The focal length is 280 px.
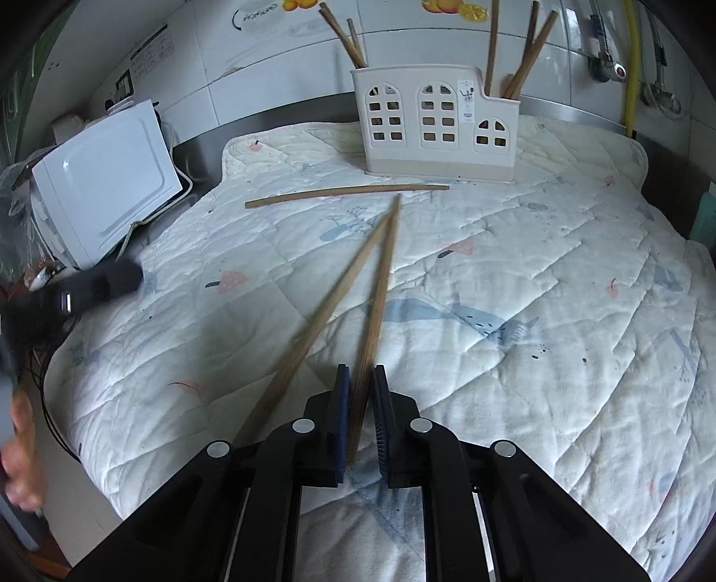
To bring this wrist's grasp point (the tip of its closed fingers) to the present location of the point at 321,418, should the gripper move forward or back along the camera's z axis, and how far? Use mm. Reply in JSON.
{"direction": "back", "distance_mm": 44}

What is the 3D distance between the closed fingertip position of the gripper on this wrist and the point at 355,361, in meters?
0.01

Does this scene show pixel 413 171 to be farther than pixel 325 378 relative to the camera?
Yes

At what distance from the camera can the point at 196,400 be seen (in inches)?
5.08

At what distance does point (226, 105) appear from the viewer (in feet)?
1.32

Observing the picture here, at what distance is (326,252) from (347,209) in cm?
7.4

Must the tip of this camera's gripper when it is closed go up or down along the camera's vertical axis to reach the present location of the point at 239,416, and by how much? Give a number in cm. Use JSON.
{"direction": "down", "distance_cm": 1.9}

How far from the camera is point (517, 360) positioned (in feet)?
0.39

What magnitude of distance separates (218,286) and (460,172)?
28.5 centimetres

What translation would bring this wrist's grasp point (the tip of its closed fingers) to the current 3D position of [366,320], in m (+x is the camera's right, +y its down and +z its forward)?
(0.004, -0.028, 0.024)

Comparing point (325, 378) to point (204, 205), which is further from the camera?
point (204, 205)

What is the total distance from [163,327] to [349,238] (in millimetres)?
166

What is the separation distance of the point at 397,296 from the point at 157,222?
1.742 feet

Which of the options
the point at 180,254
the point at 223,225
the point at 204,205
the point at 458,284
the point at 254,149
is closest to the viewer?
the point at 458,284

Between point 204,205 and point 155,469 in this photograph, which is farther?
point 204,205

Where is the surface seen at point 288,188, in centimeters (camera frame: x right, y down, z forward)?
(-9.0, -15.3, 33.3)

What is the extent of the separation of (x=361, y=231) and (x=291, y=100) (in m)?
0.36

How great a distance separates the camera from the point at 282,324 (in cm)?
16.1

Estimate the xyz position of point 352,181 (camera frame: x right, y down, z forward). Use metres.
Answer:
(-0.006, -0.151, 0.316)

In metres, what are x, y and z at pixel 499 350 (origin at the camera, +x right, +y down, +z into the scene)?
(0.072, 0.023, 0.125)

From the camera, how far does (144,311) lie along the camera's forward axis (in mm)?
195

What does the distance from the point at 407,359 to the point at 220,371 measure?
0.10 metres

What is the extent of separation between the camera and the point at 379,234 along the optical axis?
212mm

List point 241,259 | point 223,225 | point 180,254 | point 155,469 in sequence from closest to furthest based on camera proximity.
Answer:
point 155,469 < point 241,259 < point 180,254 < point 223,225

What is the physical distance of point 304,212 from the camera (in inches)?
10.53

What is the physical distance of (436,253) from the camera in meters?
0.19

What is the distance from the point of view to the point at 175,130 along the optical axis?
45.2cm
